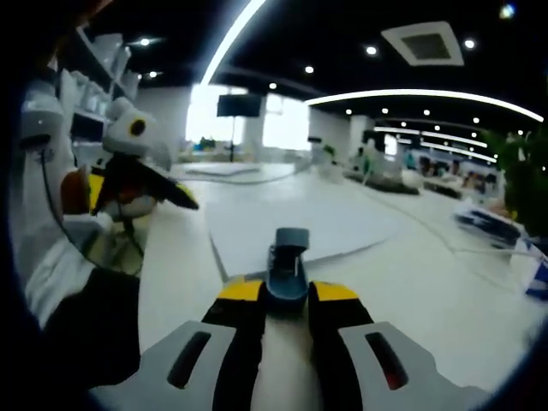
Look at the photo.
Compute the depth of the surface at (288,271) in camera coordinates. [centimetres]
Maybe 12.5 centimetres.
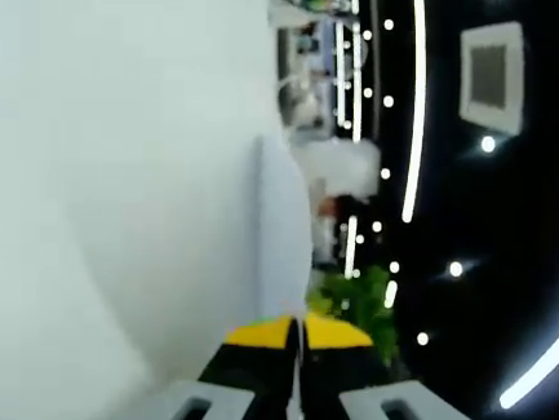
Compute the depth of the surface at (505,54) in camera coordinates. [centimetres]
Maybe 145.8 centimetres.
